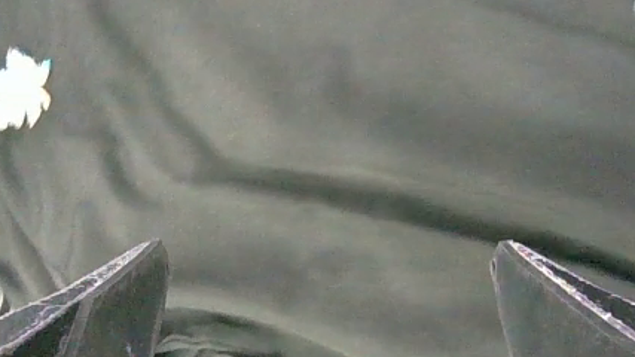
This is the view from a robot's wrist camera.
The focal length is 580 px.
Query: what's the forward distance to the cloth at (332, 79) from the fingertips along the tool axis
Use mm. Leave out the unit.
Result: 101
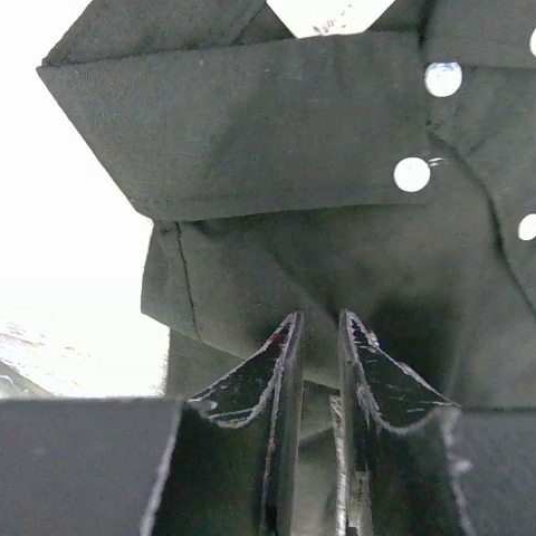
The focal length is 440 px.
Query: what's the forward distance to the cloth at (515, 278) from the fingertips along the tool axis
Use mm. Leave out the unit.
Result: 38
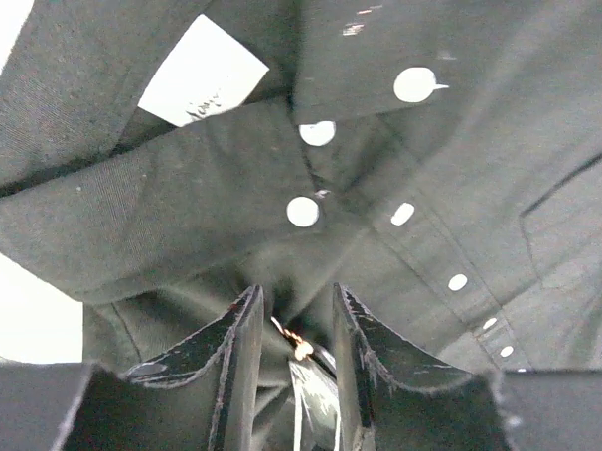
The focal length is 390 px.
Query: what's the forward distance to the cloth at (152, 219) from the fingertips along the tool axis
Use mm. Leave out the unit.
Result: 7
